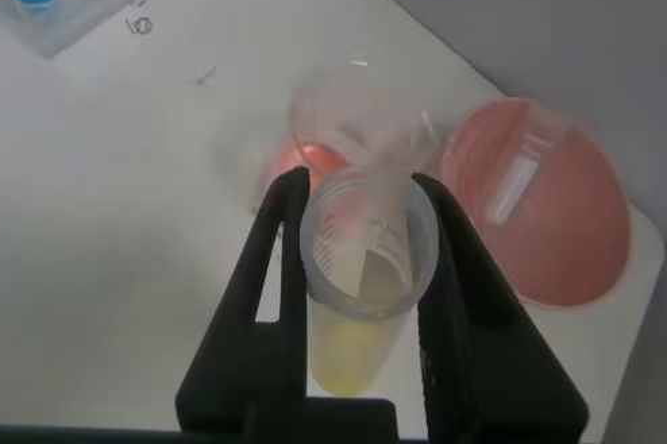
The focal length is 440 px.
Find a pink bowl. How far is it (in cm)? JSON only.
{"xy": [559, 246], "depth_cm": 33.6}
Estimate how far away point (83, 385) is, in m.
0.250
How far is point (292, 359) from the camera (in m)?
0.070
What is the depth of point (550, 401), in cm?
6.4
